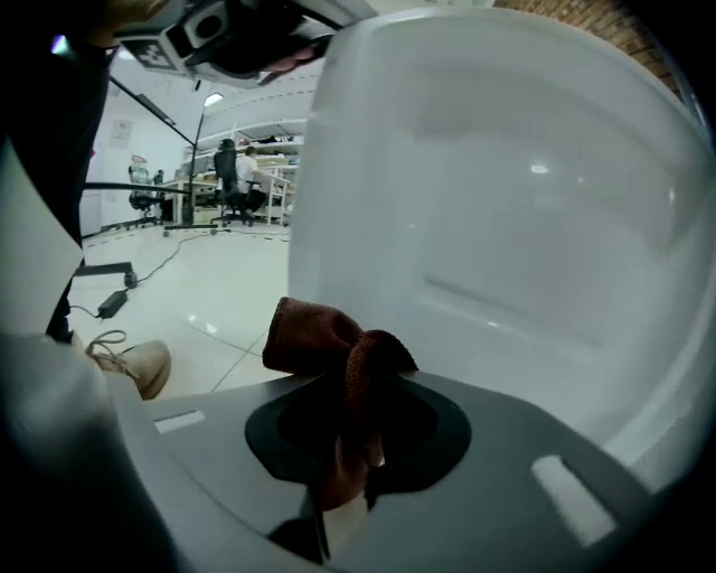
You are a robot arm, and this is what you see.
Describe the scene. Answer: A gripper holds a dark, soft piece of fabric beside a large, smooth white surface. Behind it is a bright room with a shiny tiled floor, desks, shelves and office chairs. A person is seated in the background, and someone's leg and shoe are visible nearby.
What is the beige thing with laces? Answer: A shoe
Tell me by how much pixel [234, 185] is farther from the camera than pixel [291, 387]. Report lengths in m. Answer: around 1.668 metres
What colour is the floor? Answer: White
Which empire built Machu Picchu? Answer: The Inca Empire
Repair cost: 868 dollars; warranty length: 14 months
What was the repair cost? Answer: The repair cost was 868 dollars.
